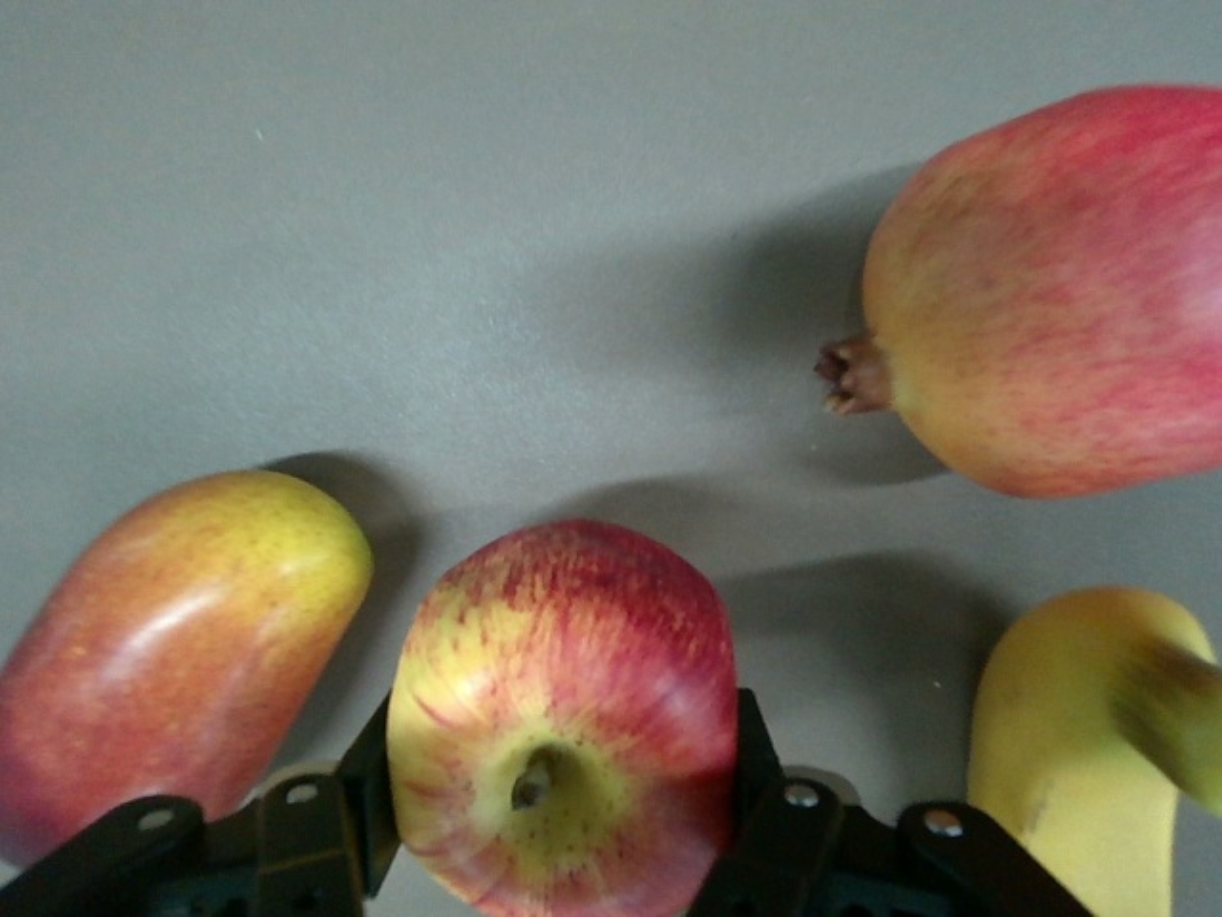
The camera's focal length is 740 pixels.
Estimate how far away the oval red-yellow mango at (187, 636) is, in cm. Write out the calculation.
Actual span ≈ 9.9 cm
Endpoints: (44, 852), (293, 479)
Span in pixels = √((293 − 44)² + (852 − 479)²) = 448 px
Distance from the camera = focal length × actual span ÷ span in pixels = 740 × 9.9 ÷ 448 = 16.4 cm
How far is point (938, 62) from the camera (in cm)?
16.8
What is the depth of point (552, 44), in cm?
17.6
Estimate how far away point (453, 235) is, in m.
0.19
